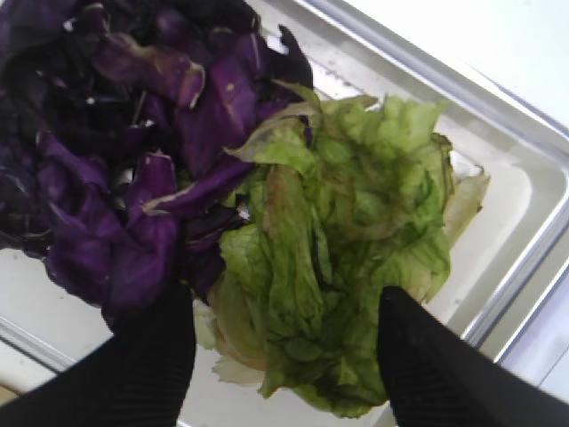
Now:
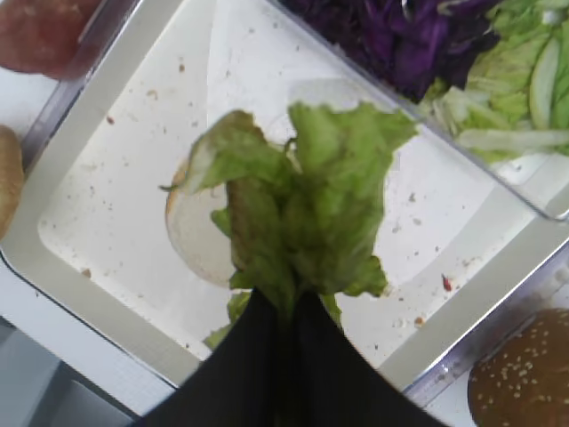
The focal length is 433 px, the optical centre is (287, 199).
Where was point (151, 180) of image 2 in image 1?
out of view
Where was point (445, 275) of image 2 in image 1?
out of view
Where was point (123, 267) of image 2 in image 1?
out of view
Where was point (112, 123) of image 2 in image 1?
out of view
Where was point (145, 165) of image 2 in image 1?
out of view
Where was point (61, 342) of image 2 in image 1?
out of view
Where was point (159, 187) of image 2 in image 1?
out of view
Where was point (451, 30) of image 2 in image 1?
[180, 228]
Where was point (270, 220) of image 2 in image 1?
moved
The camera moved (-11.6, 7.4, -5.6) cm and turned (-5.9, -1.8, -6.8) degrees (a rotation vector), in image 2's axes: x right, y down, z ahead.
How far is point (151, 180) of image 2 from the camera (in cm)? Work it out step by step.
Match in image 1: out of view, so can't triangulate
Depth by eye ≈ 26.8 cm
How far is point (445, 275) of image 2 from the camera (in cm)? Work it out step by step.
Match in image 1: out of view, so can't triangulate
Depth by eye ≈ 26.7 cm
